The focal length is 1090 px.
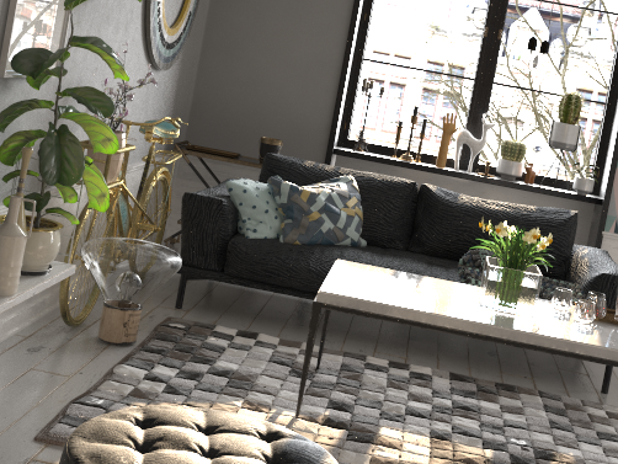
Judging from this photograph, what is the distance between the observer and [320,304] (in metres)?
4.15

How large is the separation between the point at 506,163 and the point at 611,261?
1468 millimetres

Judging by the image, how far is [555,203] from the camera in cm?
719

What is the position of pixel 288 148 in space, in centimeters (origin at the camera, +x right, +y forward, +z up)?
(-13, 707, 54)

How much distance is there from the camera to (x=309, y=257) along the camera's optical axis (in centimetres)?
548

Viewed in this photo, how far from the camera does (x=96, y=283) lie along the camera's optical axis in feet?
15.6

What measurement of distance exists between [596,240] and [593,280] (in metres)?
1.58

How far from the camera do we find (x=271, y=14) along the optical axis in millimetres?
6953

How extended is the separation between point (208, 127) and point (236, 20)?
721 millimetres

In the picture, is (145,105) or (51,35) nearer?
(51,35)

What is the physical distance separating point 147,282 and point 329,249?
1223mm

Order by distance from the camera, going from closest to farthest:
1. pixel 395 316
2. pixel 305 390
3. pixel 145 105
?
pixel 395 316, pixel 305 390, pixel 145 105

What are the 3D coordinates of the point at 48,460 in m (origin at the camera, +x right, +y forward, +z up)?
(-0.80, 3.52, -0.70)

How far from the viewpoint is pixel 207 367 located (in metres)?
4.64

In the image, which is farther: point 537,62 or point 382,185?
point 382,185

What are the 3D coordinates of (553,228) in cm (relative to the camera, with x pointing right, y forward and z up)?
(131, 582, 2)

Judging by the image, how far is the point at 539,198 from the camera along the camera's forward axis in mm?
7194

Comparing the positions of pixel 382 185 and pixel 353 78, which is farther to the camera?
pixel 353 78

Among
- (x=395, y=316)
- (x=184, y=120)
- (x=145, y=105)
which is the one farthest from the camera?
(x=184, y=120)

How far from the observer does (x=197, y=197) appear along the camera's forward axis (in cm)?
549

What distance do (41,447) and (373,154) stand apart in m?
3.89

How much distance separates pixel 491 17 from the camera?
6.98m

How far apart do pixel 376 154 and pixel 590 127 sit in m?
31.3
